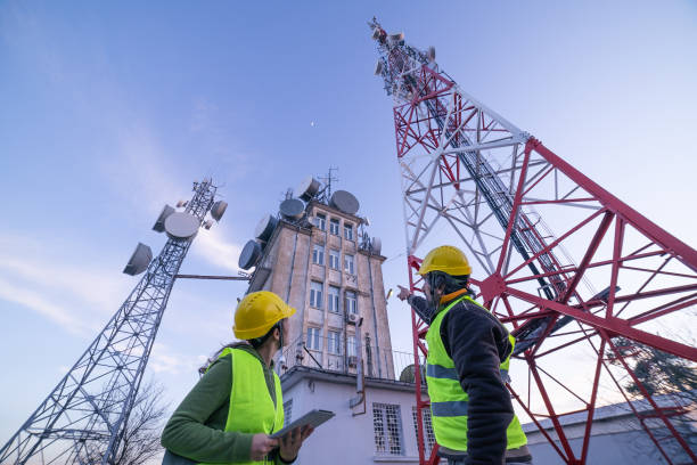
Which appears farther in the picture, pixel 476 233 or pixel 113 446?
pixel 113 446

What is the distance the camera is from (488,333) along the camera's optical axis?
1.76m

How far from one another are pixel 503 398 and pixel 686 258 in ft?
13.9

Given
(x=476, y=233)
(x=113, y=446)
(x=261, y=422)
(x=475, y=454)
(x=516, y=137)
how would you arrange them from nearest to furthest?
(x=475, y=454) → (x=261, y=422) → (x=516, y=137) → (x=476, y=233) → (x=113, y=446)

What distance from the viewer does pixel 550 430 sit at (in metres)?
12.5

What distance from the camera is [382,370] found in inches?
610

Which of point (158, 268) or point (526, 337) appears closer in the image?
point (526, 337)

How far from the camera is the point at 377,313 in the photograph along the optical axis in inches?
725

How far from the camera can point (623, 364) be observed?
16.3 ft

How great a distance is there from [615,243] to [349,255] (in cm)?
1688

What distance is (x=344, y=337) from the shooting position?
43.0 ft

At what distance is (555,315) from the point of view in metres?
5.50

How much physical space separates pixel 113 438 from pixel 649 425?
2307 centimetres

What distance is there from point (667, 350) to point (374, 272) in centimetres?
1725

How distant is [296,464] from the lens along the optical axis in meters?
8.46

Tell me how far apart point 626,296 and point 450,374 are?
501 centimetres

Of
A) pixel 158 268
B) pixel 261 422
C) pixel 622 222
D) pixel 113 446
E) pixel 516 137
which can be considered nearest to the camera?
pixel 261 422

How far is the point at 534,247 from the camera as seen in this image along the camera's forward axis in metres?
7.34

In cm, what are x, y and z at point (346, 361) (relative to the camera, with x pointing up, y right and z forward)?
(-542, -7, 1226)

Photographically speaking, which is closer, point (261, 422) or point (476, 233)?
point (261, 422)

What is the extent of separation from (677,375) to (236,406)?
14.7 meters

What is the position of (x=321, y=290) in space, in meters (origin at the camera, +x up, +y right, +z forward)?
(-3.51, -1.63, 17.83)

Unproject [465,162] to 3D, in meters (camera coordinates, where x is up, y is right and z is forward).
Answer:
(2.26, 3.76, 9.42)
